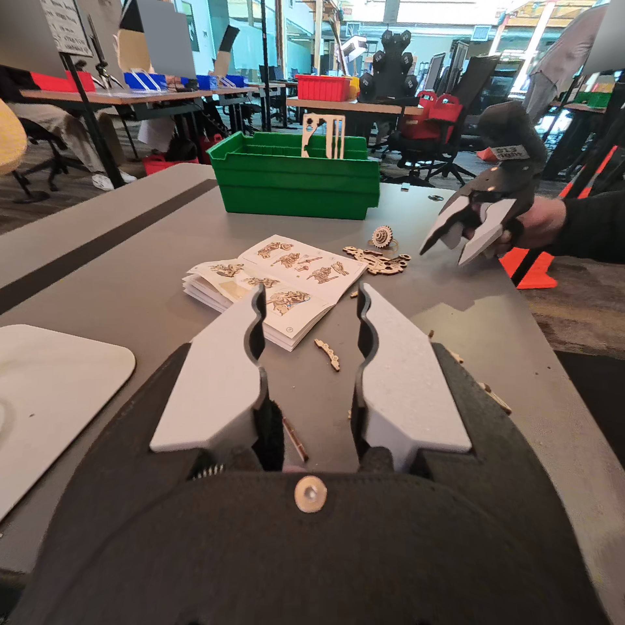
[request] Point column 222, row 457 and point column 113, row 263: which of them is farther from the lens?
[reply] Point column 113, row 263
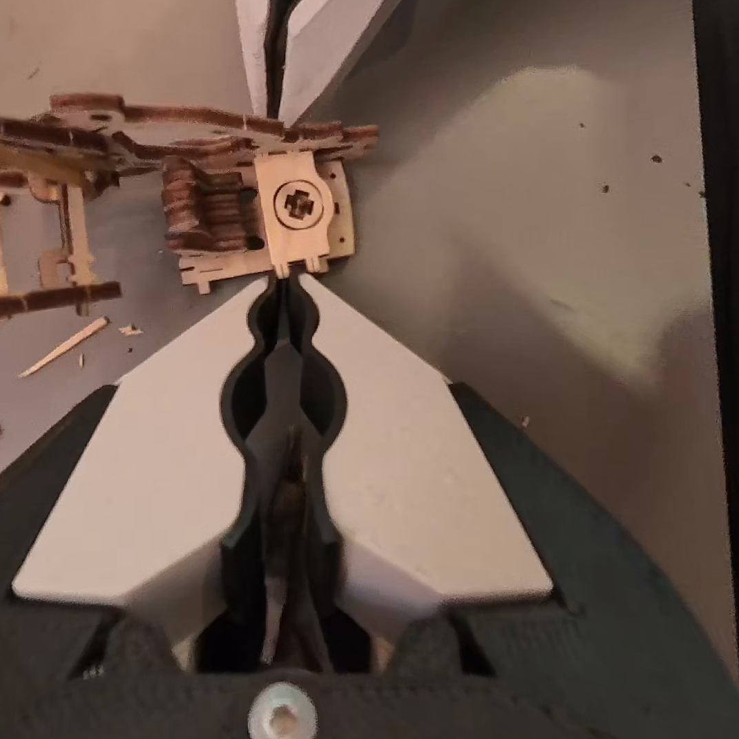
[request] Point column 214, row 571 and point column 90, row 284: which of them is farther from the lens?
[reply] Point column 90, row 284
